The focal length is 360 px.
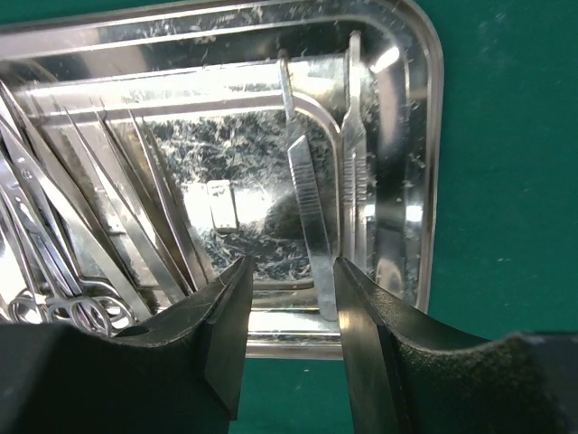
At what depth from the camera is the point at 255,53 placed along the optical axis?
0.456 ft

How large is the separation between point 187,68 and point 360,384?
0.132 meters

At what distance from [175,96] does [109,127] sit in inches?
1.36

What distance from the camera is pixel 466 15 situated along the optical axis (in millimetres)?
127

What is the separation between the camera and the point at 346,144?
0.149 metres

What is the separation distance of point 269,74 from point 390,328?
0.360 feet

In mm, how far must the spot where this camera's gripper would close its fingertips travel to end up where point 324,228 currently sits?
26

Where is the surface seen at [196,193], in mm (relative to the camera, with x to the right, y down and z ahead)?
(-46, -13, 165)

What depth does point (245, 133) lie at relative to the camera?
15.2cm

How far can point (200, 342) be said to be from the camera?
7.0cm

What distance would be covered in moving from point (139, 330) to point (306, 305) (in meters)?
0.117

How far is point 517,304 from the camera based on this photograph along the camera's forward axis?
0.169 metres

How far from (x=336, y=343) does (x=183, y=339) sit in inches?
5.41

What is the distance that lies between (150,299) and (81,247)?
44 mm

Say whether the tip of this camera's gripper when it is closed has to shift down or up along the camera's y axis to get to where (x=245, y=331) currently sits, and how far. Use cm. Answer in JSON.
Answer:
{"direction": "down", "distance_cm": 2.1}

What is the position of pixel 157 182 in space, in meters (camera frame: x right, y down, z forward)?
(-0.064, -0.019, 0.163)

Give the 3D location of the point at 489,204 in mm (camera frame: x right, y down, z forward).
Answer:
(84, -8, 153)

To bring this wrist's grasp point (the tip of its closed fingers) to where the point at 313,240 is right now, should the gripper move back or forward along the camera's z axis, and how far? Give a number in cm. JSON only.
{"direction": "forward", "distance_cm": 1.8}

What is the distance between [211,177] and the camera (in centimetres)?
16.1

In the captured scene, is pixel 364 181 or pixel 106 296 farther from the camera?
pixel 106 296

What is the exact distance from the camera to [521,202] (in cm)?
15.1

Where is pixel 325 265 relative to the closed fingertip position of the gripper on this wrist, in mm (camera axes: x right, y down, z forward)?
(16, 3, 22)

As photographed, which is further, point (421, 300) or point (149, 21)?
point (421, 300)

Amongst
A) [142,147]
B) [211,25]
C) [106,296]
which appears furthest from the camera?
[106,296]

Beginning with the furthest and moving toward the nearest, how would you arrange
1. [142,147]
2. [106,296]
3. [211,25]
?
[106,296], [142,147], [211,25]

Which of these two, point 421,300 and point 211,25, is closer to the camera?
point 211,25

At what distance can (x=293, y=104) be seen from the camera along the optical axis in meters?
0.145
